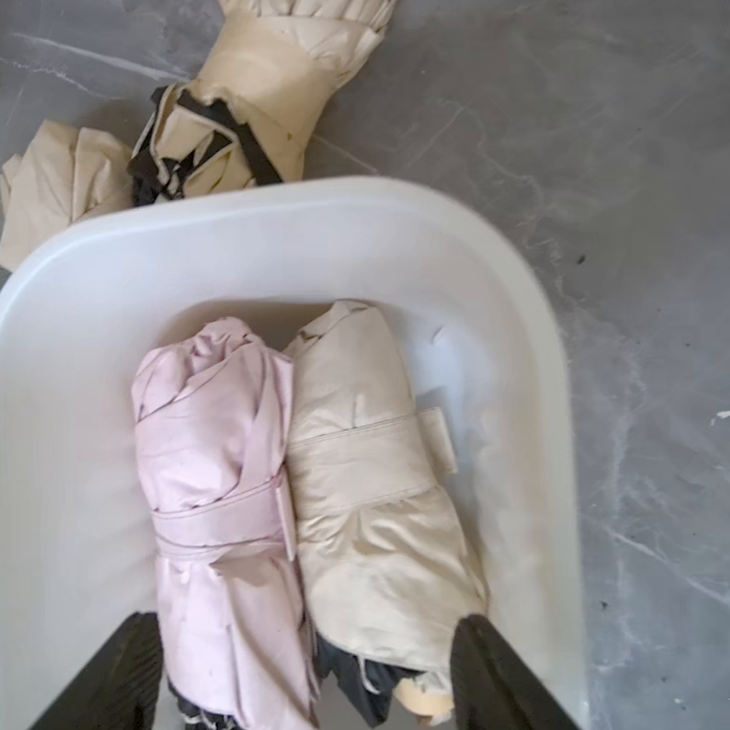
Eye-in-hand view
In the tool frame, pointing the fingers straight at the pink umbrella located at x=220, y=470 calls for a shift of 0.030 metres left and 0.028 metres down.
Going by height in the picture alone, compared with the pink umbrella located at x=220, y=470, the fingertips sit lower.
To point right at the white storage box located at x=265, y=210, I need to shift 0.009 metres left and 0.065 metres up.
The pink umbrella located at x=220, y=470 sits 0.095 metres from the gripper's fingertips.
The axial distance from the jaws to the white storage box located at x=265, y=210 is 0.069 metres.
